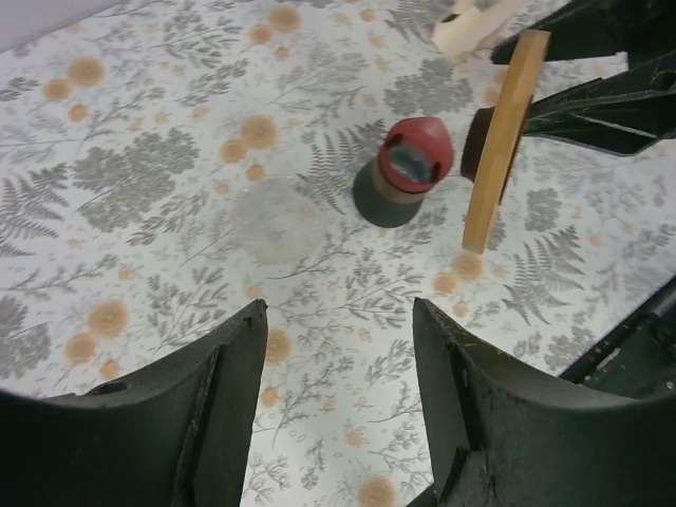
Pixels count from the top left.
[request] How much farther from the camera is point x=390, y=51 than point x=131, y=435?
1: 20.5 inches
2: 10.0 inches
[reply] 1: 20.5 inches
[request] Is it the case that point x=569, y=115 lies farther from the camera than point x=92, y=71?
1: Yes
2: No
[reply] 2: No
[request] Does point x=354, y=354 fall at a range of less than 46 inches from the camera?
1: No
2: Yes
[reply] 2: Yes
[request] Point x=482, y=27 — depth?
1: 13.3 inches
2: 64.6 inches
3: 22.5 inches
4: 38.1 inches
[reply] 3: 22.5 inches
